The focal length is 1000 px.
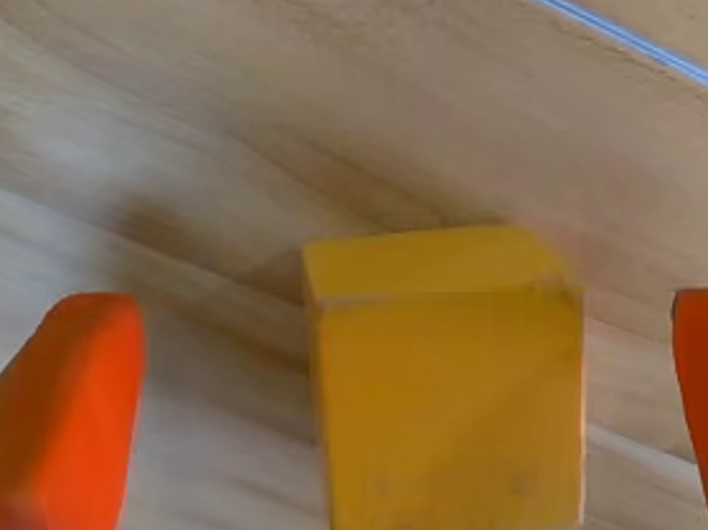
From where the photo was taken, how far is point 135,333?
0.457 ft

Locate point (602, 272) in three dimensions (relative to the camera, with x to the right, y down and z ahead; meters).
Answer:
(0.046, 0.001, 0.183)

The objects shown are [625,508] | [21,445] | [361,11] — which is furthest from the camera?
[625,508]

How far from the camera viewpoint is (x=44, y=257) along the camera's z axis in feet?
0.56

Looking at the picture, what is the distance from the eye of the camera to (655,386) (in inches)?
7.45

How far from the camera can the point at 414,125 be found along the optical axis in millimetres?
172

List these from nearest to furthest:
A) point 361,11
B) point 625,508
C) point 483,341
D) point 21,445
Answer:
point 21,445 < point 483,341 < point 361,11 < point 625,508

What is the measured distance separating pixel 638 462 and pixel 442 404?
69 millimetres

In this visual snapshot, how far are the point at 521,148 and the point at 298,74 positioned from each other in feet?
0.14

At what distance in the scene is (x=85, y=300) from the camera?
138mm

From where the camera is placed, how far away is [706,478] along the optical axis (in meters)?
0.14

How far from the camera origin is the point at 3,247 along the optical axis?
16.8cm

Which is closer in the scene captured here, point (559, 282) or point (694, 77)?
point (559, 282)

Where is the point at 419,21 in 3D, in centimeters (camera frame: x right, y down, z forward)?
(1.1, -4.1, 16.8)

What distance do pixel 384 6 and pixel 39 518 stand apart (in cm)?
10.2

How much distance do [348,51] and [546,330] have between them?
0.06m

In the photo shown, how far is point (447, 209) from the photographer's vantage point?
176 millimetres

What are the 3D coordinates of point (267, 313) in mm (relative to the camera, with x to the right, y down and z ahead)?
(-15, 9, 177)

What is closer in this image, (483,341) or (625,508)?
(483,341)

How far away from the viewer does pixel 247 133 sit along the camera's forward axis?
169 millimetres

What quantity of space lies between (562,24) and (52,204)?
0.09 m

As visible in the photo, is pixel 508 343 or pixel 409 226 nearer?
pixel 508 343

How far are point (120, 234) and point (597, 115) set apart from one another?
0.09 metres
